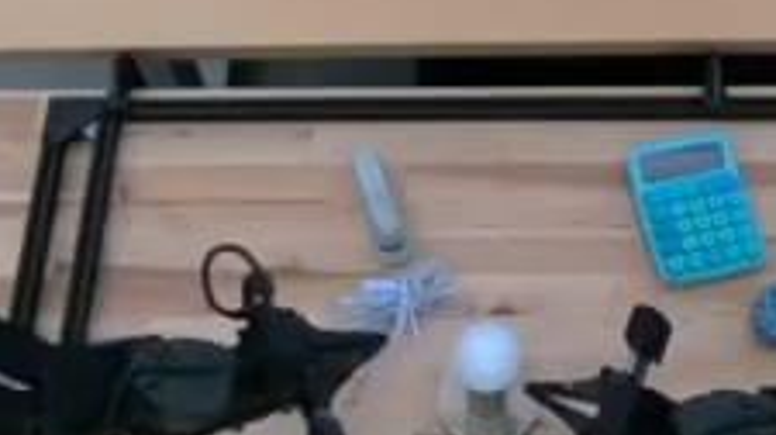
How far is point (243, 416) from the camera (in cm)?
88.7
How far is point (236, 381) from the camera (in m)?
0.88
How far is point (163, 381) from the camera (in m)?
0.79
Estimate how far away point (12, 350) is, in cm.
79.0
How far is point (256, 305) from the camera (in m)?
0.86
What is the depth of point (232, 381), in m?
0.88
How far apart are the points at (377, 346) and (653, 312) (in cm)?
23.7
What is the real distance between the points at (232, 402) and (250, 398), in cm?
1.6
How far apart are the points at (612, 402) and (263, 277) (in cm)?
31.2
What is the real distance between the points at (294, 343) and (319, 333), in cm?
7.4
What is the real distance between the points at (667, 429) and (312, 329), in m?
0.30
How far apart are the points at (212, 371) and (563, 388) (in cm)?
29.4
